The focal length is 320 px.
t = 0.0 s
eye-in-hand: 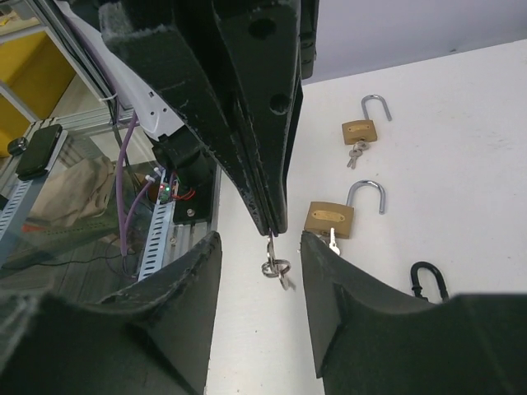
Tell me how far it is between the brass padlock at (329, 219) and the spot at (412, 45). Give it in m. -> ~0.52m
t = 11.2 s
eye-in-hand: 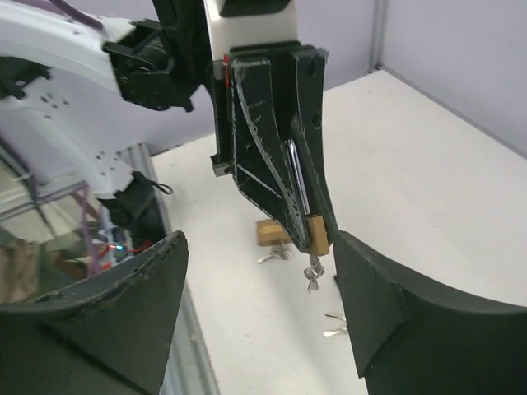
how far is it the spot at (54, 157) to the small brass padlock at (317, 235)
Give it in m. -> ~0.82m
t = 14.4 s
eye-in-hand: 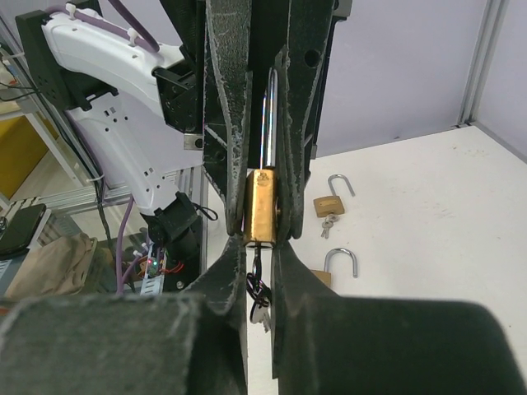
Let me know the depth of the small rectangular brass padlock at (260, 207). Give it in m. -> ~0.11m
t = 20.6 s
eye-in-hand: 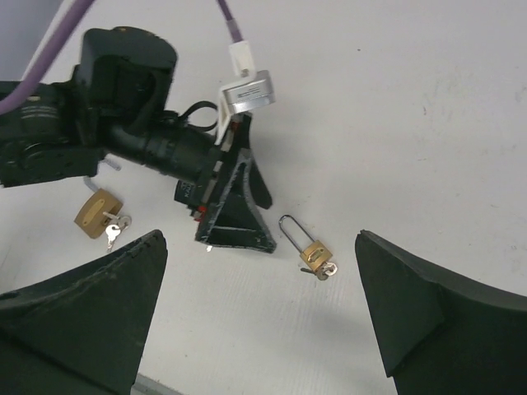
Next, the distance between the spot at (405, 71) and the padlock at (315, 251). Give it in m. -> ~0.27m
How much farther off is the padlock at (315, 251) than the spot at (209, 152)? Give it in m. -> ~0.08m
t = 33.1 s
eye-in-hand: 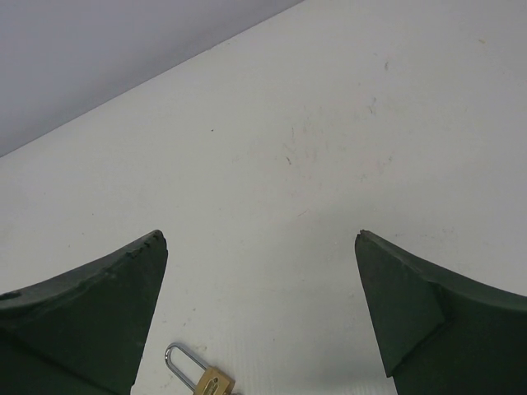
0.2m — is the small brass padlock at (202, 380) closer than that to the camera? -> No
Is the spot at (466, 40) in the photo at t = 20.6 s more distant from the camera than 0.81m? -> No
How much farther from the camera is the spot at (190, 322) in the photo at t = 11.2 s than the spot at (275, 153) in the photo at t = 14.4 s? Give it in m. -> 0.40m
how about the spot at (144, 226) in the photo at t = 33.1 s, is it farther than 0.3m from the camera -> Yes
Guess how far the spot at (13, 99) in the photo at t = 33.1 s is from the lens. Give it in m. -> ~0.63m
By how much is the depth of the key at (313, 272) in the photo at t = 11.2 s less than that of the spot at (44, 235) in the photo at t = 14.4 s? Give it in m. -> 0.76m
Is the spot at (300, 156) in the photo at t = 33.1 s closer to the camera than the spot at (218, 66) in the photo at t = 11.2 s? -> No
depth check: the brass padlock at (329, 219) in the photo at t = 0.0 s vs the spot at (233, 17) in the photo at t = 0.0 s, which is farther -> The brass padlock at (329, 219) in the photo at t = 0.0 s
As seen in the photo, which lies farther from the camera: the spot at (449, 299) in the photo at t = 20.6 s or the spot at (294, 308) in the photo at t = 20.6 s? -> The spot at (294, 308) in the photo at t = 20.6 s
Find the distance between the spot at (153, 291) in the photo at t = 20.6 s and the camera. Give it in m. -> ~0.13m
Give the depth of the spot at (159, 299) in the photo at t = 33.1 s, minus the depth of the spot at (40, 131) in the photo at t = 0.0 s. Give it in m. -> -0.47m
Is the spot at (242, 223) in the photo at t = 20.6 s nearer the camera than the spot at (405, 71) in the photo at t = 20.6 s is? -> Yes
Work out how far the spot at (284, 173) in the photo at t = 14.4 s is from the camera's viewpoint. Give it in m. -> ~0.12m
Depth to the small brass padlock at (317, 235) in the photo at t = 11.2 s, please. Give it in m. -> ~0.20m
